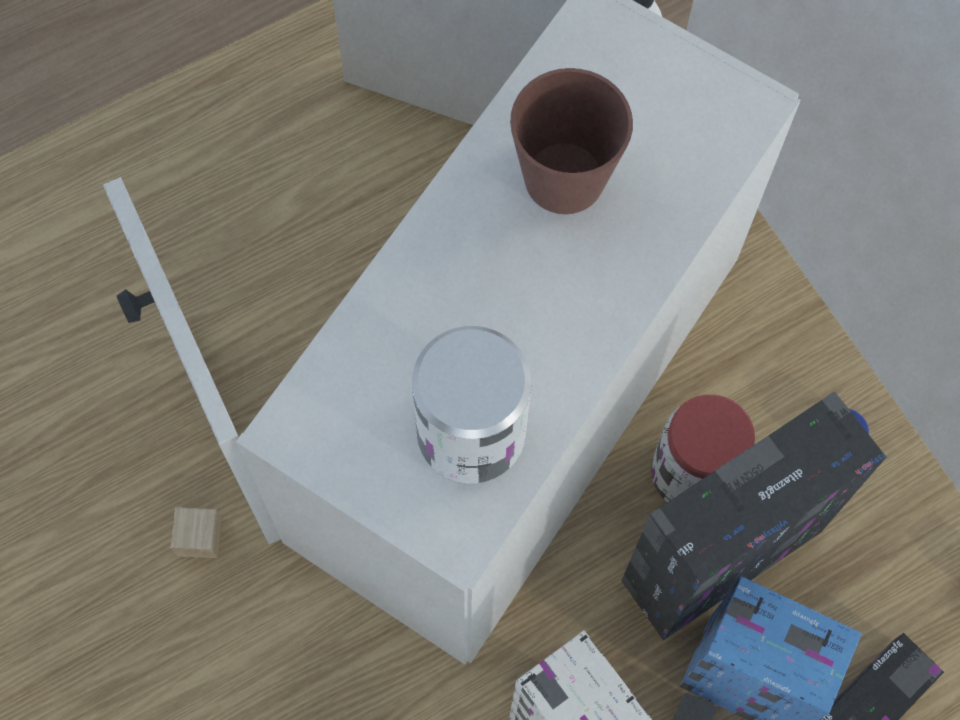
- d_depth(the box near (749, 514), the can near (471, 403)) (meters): 0.16
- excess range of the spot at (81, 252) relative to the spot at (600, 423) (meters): 0.26
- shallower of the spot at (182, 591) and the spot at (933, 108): spot at (182, 591)
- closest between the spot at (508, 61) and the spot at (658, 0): spot at (508, 61)
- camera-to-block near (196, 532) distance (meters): 1.32
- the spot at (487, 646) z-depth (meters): 1.32
